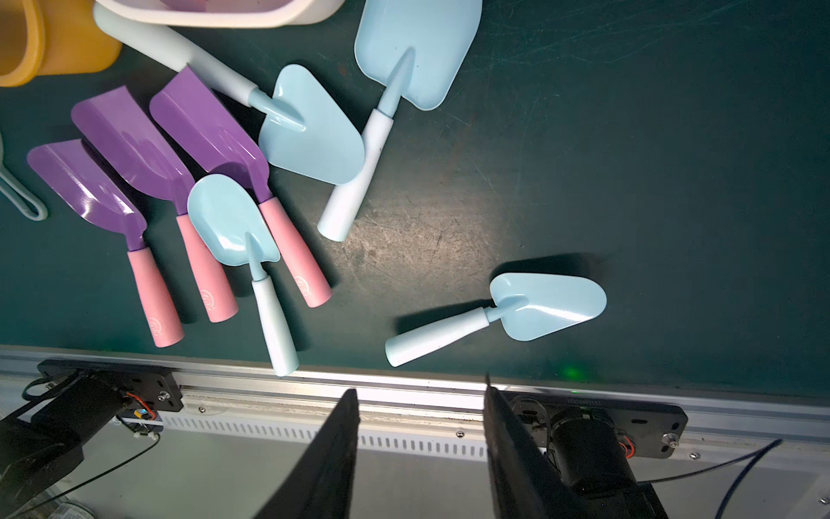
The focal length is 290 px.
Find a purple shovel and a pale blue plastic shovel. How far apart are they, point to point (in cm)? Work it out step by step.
Purple shovel: at (110, 117), depth ≈ 23.0 cm
Pale blue plastic shovel: at (223, 211), depth ≈ 26.1 cm
Difference across the image ≈ 9.5 cm
Depth difference = 26.1 − 23.0 = 3.1 cm
Distance = √(difference across the image² + depth difference²) = √(9.5² + 3.1²) = 10.0 cm
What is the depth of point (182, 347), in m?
0.362
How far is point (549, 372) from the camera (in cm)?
30.7
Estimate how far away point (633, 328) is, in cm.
27.4
